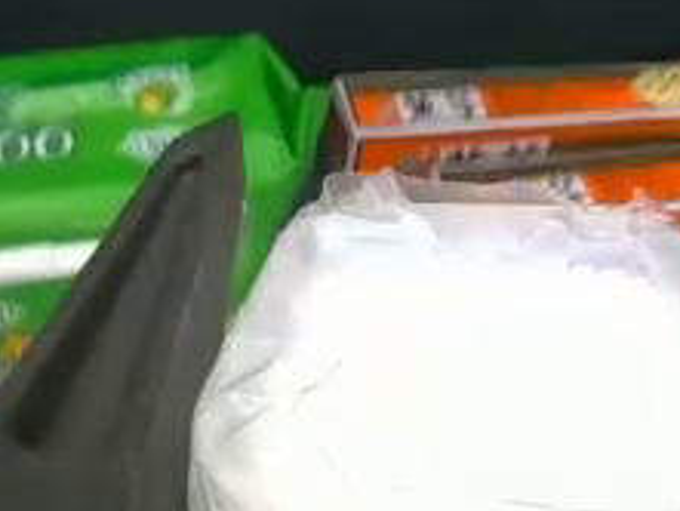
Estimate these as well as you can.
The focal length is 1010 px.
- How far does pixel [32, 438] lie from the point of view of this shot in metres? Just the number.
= 0.087
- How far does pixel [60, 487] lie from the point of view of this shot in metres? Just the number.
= 0.081
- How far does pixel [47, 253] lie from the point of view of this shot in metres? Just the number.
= 0.290
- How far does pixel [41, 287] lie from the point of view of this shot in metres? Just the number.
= 0.297
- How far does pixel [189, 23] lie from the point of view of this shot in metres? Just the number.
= 0.539
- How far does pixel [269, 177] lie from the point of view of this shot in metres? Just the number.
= 0.297
